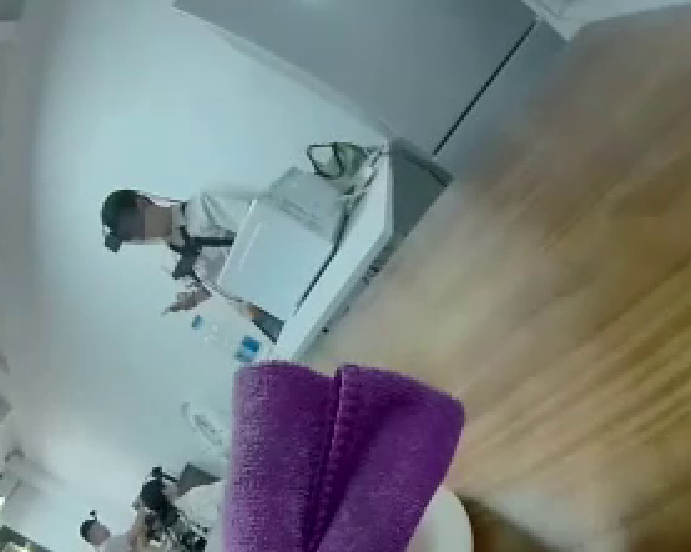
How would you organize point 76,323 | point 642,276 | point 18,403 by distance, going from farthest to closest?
1. point 18,403
2. point 76,323
3. point 642,276

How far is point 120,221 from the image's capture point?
59.76 inches

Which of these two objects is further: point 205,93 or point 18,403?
point 18,403

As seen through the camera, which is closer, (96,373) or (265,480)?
(265,480)

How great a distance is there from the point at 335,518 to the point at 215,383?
8.594ft

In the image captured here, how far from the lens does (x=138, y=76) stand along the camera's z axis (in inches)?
68.05

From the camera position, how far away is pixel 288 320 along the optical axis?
1.195 m

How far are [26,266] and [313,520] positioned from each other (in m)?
3.137

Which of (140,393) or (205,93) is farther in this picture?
(140,393)

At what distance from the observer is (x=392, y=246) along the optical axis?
0.687 metres

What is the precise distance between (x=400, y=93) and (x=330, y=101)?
0.497 metres

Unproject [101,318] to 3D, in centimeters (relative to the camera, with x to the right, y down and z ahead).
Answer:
(-169.9, 20.2, 235.7)

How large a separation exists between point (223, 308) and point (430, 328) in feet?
6.619

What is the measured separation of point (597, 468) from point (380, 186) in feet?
3.251

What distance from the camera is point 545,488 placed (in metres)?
0.135

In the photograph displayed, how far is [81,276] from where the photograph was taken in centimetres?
223.9

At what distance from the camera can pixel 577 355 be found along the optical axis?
171mm

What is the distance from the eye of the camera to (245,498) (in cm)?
8.4

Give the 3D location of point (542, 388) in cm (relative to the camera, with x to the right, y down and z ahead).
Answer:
(10.1, 5.1, 17.7)

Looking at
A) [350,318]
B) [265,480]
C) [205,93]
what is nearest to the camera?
[265,480]

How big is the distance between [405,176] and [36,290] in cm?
269.6

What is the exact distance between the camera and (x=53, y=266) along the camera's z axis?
7.331 feet

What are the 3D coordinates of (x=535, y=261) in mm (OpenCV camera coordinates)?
(129, -15, 257)
